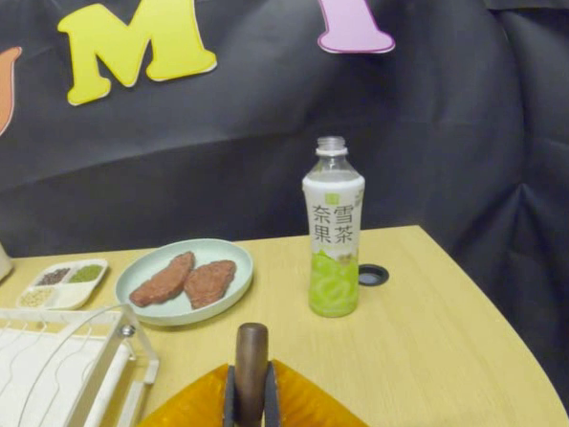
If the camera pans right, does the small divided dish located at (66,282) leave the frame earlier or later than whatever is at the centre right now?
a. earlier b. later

a

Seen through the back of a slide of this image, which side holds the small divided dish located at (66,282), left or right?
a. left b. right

b

